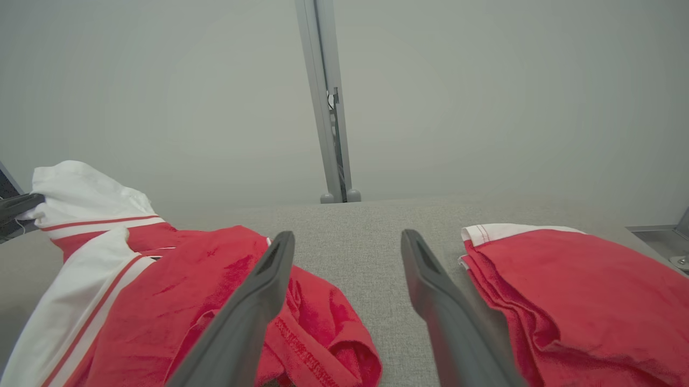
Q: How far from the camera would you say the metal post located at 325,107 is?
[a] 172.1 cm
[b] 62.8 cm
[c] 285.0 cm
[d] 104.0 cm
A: [b]
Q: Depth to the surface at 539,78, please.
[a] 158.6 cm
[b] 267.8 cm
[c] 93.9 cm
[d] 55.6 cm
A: [d]
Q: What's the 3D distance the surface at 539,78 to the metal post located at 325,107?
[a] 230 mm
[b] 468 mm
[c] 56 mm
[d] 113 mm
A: [b]
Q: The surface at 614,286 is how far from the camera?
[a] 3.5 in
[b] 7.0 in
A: [b]
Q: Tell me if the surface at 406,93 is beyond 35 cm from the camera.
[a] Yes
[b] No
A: [a]
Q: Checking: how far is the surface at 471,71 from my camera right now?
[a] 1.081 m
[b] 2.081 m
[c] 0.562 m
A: [c]
